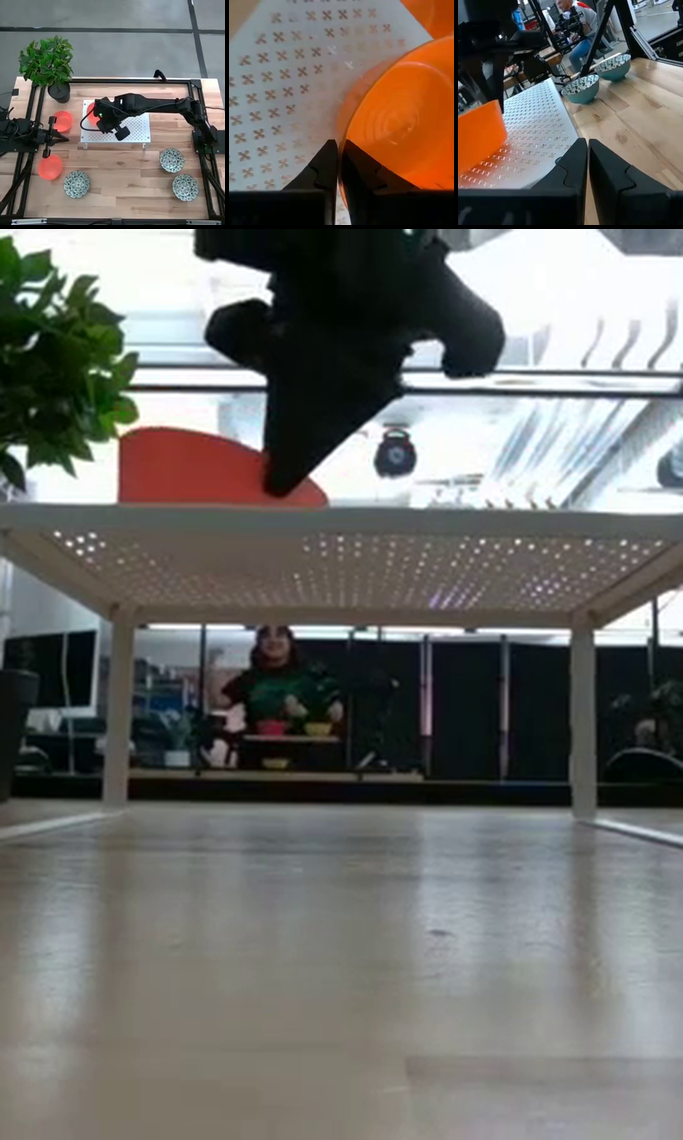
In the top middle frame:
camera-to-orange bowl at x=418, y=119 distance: 15.1 cm.
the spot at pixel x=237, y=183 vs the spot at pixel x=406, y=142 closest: The spot at pixel x=237, y=183.
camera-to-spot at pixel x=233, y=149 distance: 11.6 cm.
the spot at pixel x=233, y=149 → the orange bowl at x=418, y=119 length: 12.7 cm.
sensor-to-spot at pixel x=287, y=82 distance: 12.8 cm.
